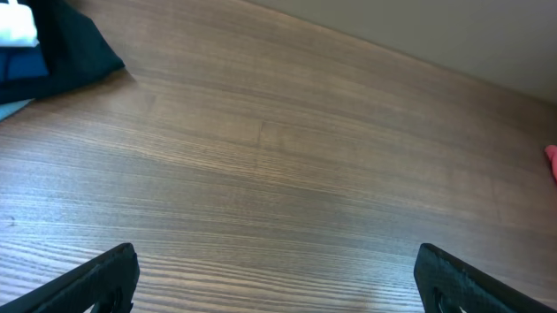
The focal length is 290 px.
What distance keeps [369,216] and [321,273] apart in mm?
122

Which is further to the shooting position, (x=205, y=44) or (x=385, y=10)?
(x=385, y=10)

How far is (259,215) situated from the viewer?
392mm

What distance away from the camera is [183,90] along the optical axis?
17.33 inches

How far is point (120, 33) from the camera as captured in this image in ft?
1.479

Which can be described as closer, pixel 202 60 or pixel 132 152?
pixel 132 152

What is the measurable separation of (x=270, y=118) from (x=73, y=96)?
277mm

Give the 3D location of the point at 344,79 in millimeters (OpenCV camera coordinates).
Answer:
(129, -152, 564)

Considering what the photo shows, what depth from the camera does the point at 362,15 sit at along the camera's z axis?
1.933 feet

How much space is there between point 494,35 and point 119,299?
2.600ft

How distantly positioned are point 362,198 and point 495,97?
528 mm

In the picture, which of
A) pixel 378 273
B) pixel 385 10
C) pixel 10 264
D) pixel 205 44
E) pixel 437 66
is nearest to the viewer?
pixel 10 264

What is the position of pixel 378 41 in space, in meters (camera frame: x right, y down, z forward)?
(0.226, -0.260, 0.642)

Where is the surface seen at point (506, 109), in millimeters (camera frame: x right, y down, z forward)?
(565, -117, 704)

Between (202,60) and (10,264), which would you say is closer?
(10,264)

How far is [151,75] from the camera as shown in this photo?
435mm

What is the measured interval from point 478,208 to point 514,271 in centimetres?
11.4

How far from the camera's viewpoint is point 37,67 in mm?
328

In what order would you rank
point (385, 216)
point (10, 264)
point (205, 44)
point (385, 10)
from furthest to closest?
1. point (385, 10)
2. point (205, 44)
3. point (385, 216)
4. point (10, 264)

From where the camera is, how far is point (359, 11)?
0.584 meters

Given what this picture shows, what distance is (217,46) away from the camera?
500mm

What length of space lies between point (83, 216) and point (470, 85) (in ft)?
2.719

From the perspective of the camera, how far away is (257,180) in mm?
414
